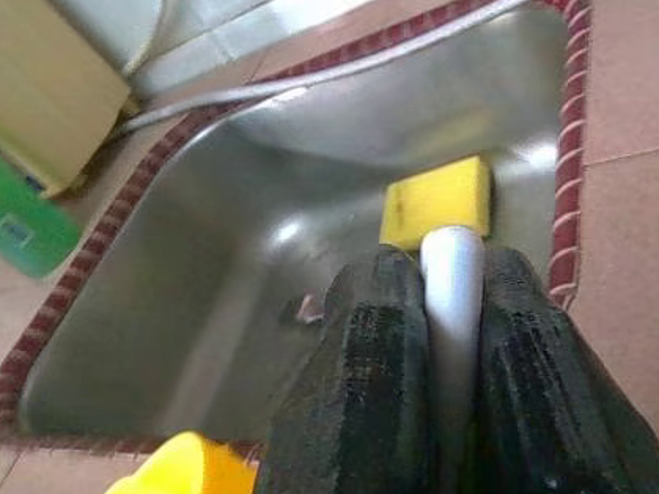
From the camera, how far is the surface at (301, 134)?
571 millimeters

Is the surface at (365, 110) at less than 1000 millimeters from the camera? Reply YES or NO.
YES

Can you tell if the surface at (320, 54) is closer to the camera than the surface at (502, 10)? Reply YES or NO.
NO

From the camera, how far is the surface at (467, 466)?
74 millimeters

